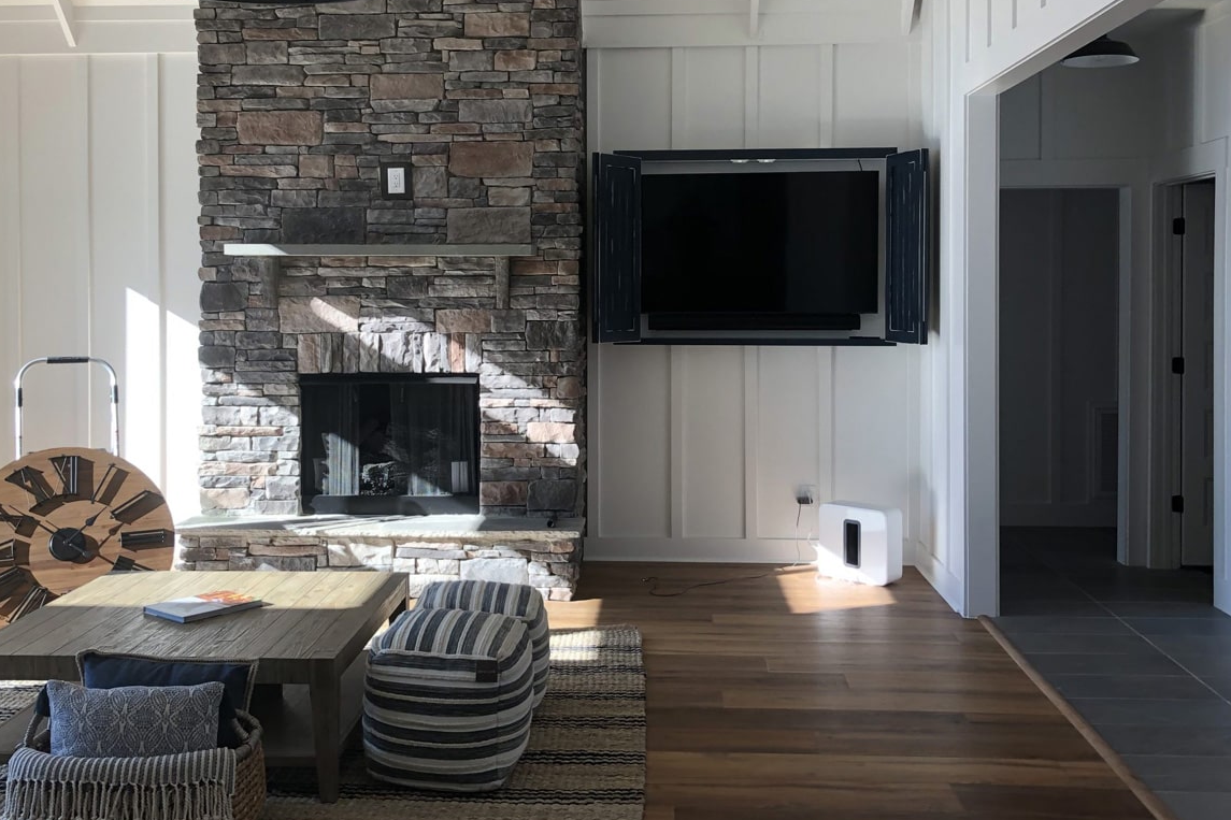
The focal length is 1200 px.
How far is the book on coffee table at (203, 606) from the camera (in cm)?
364.3
